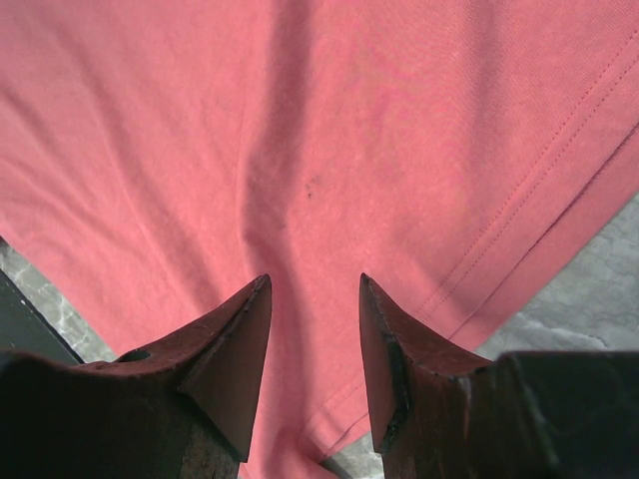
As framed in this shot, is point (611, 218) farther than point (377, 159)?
No

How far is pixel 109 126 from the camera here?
259 millimetres

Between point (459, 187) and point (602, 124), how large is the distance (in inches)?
2.27

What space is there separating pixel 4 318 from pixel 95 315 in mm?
162

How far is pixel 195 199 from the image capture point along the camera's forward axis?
246mm

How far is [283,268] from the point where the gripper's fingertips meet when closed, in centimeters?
8.2

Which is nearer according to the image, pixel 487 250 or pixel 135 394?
pixel 135 394

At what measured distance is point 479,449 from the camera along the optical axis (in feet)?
0.130

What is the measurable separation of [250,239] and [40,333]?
297mm

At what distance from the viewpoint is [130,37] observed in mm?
232

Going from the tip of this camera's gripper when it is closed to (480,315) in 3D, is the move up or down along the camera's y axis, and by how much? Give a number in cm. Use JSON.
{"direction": "down", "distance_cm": 1.9}

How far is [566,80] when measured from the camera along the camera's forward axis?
150 millimetres

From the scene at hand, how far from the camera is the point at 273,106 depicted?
0.201m

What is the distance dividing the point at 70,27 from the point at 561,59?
0.284 m

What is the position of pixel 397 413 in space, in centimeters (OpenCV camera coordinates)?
(1.2, 3.1, 6.8)

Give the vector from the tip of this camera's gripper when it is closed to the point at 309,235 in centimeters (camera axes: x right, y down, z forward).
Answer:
(-0.5, -2.0, 6.8)

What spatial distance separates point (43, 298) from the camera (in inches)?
14.25

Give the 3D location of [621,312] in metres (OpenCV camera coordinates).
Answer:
(0.124, 0.032, 0.164)

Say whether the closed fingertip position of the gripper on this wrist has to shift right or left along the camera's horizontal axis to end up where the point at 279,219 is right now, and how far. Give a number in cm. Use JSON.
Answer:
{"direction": "left", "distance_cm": 2.2}

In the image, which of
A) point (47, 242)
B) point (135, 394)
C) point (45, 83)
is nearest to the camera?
point (135, 394)

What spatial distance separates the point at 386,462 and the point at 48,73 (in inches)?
12.82

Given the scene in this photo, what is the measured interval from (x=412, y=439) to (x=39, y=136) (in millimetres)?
347

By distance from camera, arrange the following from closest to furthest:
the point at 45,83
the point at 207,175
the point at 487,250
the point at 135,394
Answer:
1. the point at 135,394
2. the point at 487,250
3. the point at 207,175
4. the point at 45,83

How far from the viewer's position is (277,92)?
0.656 ft

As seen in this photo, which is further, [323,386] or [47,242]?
[47,242]

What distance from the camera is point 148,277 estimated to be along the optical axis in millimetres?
285

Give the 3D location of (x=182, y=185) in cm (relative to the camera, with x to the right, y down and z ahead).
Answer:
(-9.2, -3.3, 24.7)
